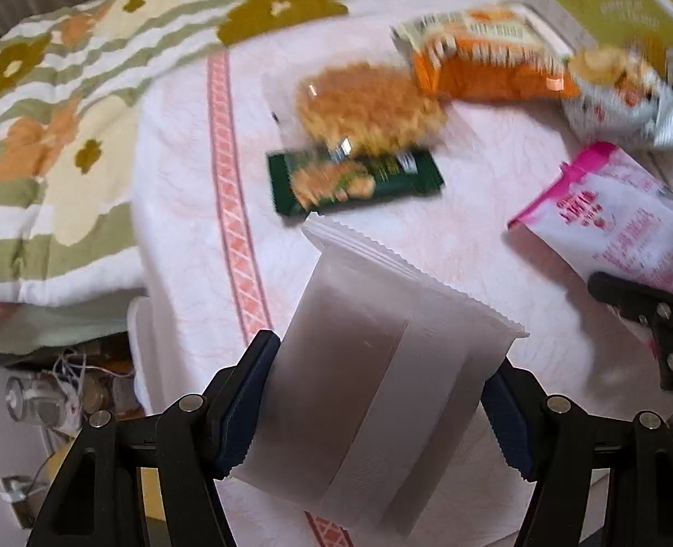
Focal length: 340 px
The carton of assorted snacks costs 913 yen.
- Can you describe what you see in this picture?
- A black gripper holds a pale, plain packet above a cloth-covered surface with several packaged snacks on it, next to some floral bedding.
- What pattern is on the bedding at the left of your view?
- It has green and white stripes with large flowers on it.
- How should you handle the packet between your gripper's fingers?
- Hold it gently but steadily so that the thin wrapper doesn't tear and its contents aren't crushed.
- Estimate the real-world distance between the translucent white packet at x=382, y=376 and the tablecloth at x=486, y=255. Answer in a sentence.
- I'd say 12.1 cm.
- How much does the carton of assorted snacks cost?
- 913 yen
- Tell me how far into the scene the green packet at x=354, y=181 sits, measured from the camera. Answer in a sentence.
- The green packet at x=354, y=181 sits about 18.6 cm away.
